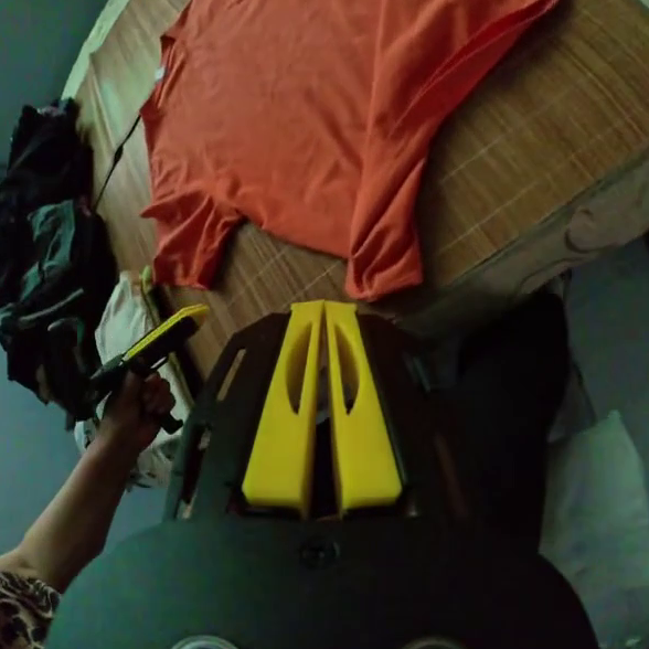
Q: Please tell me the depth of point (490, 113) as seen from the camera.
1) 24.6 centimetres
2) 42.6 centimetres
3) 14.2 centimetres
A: 1
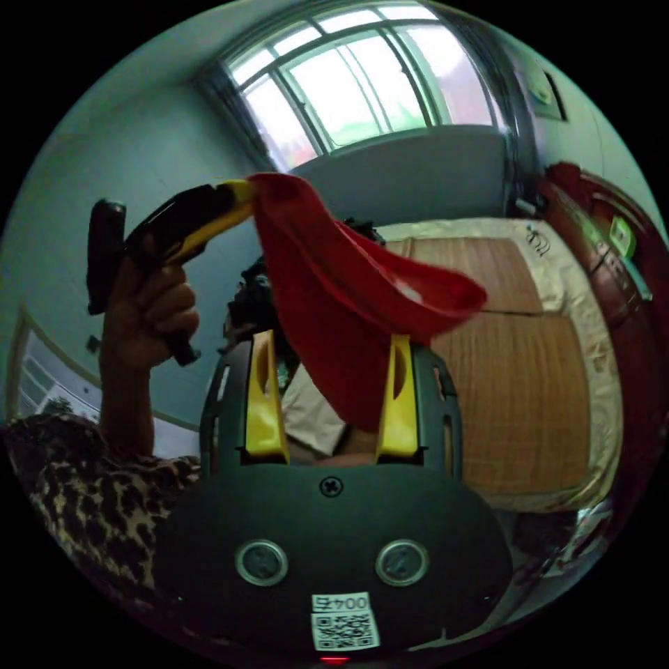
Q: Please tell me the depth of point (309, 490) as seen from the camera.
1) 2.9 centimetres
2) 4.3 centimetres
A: 2
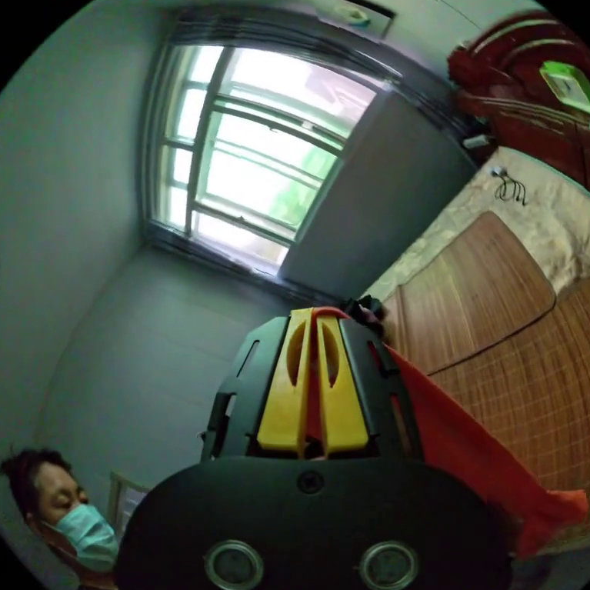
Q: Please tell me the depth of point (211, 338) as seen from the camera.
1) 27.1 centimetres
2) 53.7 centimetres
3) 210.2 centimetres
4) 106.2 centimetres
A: 3
